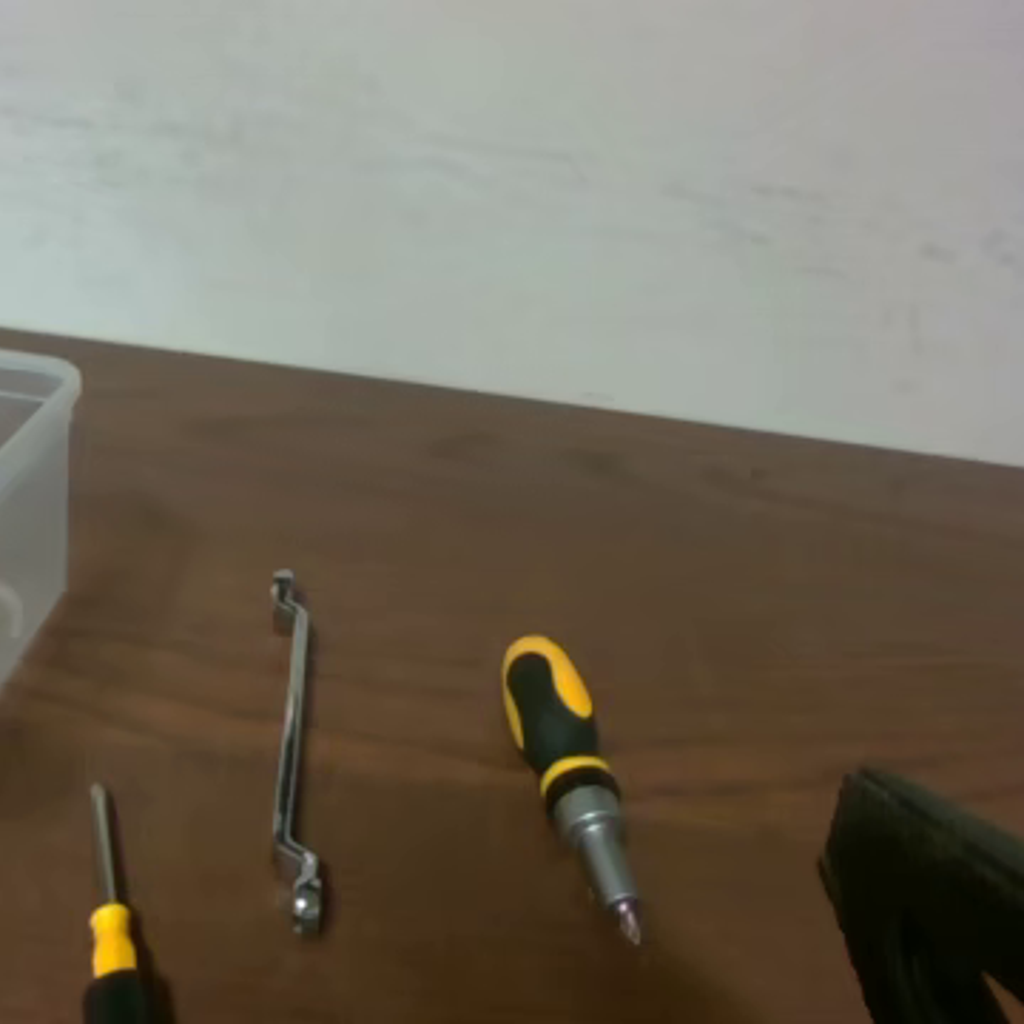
Query: Measure the screwdriver at column 541, row 684 for me, longest side.
a. 4 centimeters b. 2 centimeters c. 6 centimeters d. 10 centimeters
Result: d.
